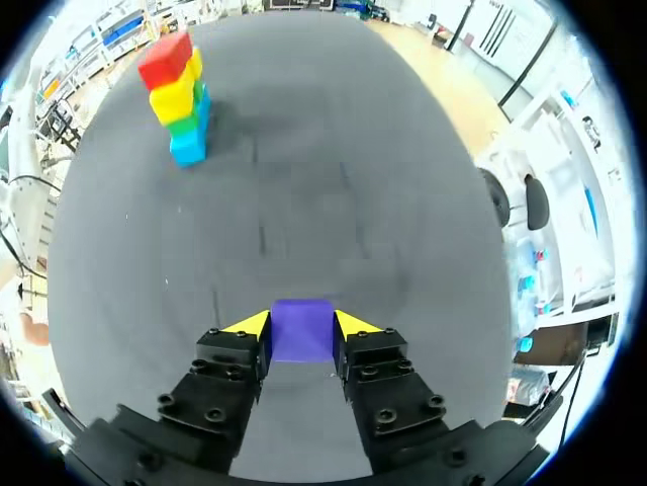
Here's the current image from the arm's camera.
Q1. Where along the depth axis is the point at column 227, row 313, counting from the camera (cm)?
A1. Close to 15.9 centimeters.

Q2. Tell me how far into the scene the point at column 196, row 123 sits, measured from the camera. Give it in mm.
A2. About 164 millimeters from the camera.

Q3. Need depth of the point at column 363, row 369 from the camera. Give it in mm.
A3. 63 millimeters.

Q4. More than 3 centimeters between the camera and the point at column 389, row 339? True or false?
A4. True.

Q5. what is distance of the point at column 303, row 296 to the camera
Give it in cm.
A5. Approximately 16.8 centimeters.

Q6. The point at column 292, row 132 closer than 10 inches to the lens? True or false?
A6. True.

